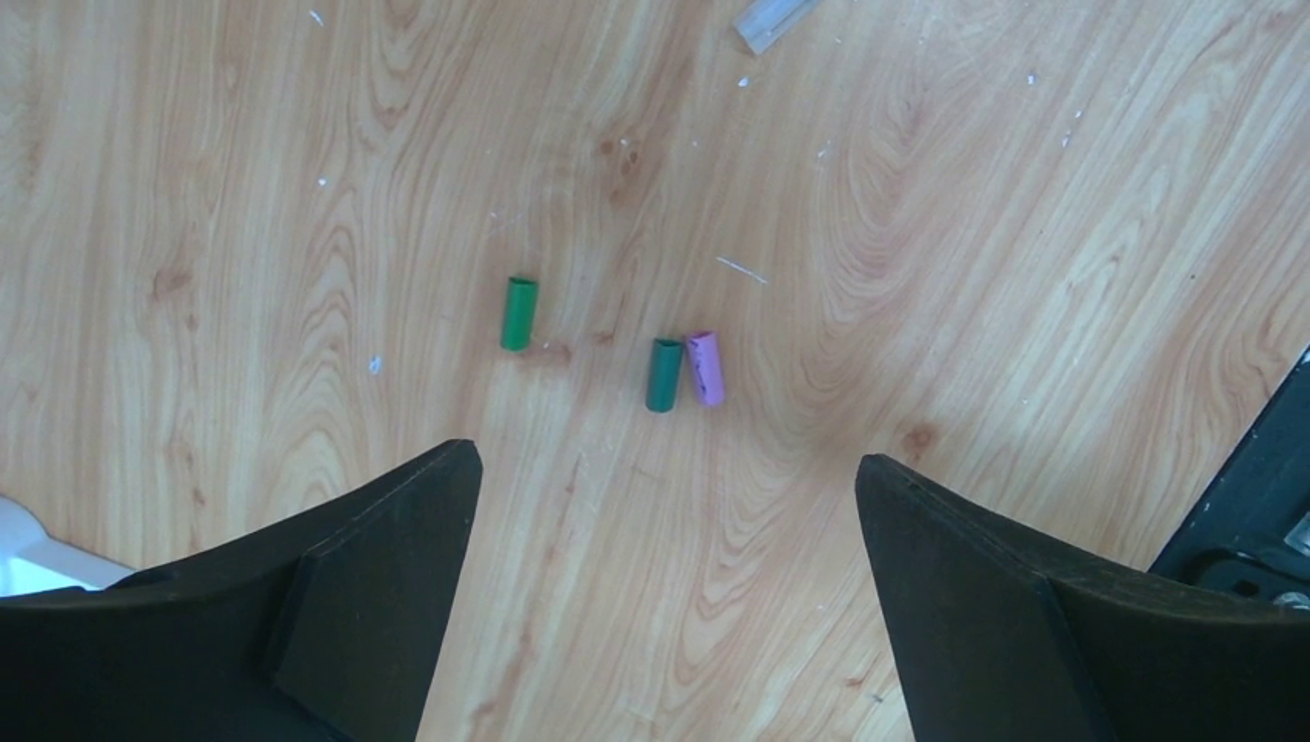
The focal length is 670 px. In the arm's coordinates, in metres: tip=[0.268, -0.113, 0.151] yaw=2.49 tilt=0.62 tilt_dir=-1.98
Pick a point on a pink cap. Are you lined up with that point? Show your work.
Pink cap: at (702, 340)
Where the gripper would land if lowered vertically: (723, 333)
Gap right in the image ≈ -0.008 m
Gap up in the image ≈ -0.001 m
Image right, in the arm's axes = (cos(yaw), sin(yaw)) = (cos(2.49), sin(2.49)) = (-0.795, 0.606)
Image up, in the arm's axes = (-sin(yaw), cos(yaw)) = (-0.606, -0.795)
Move = gap right × image right + gap up × image up = -0.008 × (-0.795, 0.606) + (-0.001) × (-0.606, -0.795) = (0.007, -0.004) m
Goal = tip + move = (0.268, -0.113) + (0.007, -0.004) = (0.275, -0.117) m
Distance to move = √(0.007² + (-0.004)²) = 0.008 m
Lined up (within 0.02 m)? 0.008 < 0.02, so yes
